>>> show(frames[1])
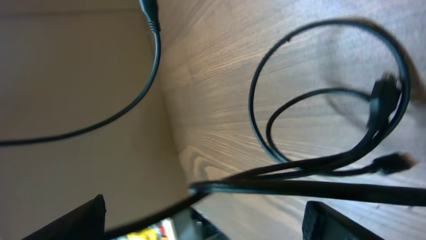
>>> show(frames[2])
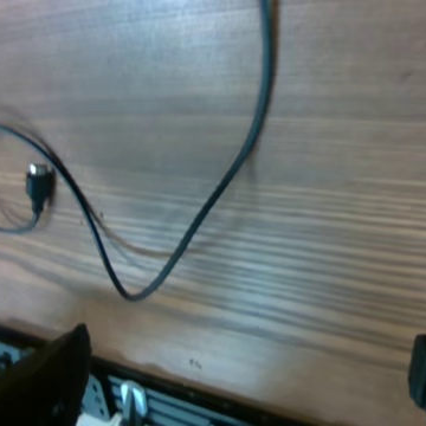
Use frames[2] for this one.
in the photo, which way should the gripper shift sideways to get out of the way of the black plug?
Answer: right
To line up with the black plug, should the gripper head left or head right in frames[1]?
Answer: right
